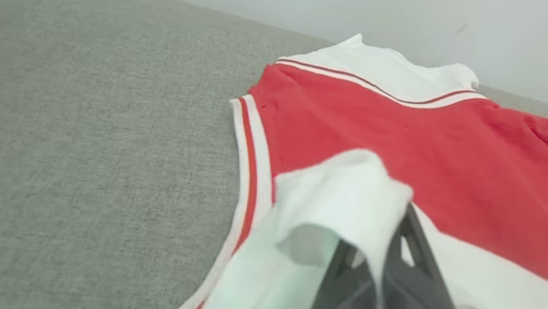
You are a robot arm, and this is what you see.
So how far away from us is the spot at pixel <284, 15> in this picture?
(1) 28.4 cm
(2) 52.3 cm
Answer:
(2)
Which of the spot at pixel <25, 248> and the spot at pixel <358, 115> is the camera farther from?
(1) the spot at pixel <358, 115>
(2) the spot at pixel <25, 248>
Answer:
(1)
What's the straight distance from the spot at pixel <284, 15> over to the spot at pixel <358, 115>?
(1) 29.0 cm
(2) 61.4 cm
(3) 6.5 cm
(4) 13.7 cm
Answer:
(1)
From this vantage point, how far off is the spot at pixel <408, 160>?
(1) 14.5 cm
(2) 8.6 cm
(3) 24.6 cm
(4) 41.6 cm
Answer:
(3)
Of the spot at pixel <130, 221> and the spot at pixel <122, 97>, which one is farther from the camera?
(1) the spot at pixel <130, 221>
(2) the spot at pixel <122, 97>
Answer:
(2)
